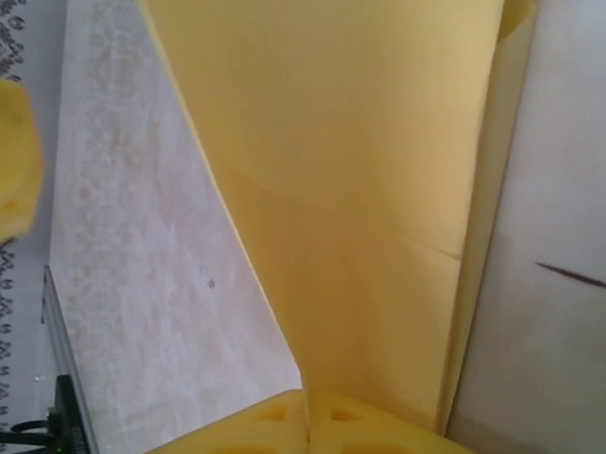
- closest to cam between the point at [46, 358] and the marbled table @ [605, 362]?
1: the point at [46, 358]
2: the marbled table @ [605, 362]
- 2
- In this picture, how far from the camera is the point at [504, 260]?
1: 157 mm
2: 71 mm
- 2
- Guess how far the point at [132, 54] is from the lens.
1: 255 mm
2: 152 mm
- 1
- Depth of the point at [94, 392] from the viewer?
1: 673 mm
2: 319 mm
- 2
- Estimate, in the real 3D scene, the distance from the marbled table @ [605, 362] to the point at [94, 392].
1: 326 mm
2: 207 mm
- 1
